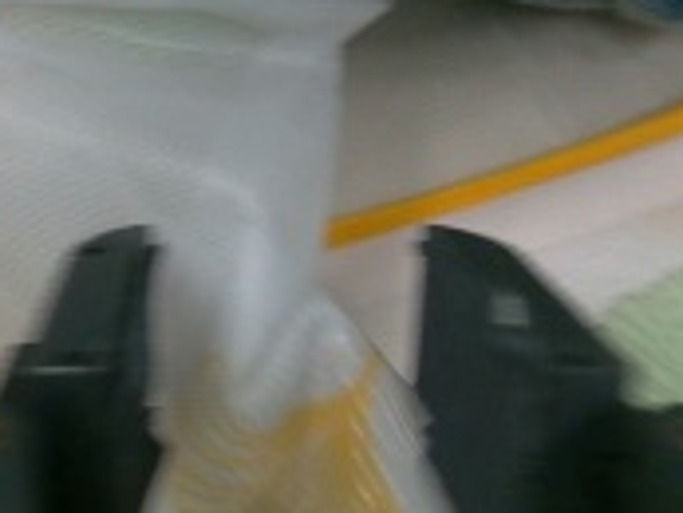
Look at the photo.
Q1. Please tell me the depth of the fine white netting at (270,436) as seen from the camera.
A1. It's roughly 0.097m from the lens.

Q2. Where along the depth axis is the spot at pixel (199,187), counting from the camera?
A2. 0.094m.

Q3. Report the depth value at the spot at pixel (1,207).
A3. It's 0.092m away.

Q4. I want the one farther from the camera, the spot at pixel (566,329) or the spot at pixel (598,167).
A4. The spot at pixel (598,167), I'd say.

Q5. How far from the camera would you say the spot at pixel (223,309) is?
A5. Approximately 0.095m.

